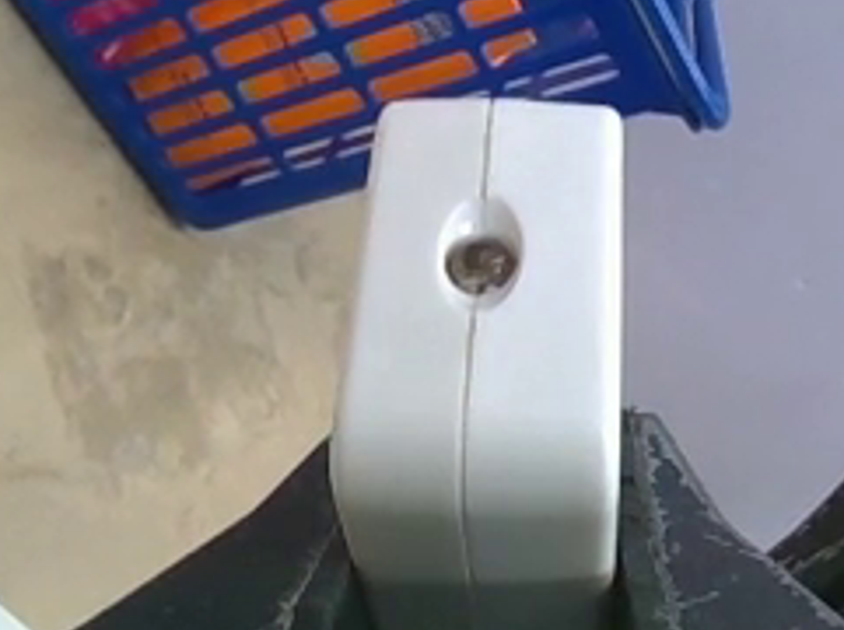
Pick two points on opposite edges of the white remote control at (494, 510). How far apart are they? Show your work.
Physical size ≈ 1.9 cm
Opposite edges: (339, 506), (619, 515)
Size in the image = √((619 - 339)² + (515 - 506)²) = 280 px
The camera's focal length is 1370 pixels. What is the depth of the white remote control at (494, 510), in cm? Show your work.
Depth = focal length × physical size / size in the image = 1370 × 1.9 / 280 = 9.3 cm
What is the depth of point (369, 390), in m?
0.093
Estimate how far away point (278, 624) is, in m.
0.087
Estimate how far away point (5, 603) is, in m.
0.363
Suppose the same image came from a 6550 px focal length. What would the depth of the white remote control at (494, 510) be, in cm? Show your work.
Depth = focal length × physical size / size in the image = 6550 × 1.9 / 280 = 44.4 cm
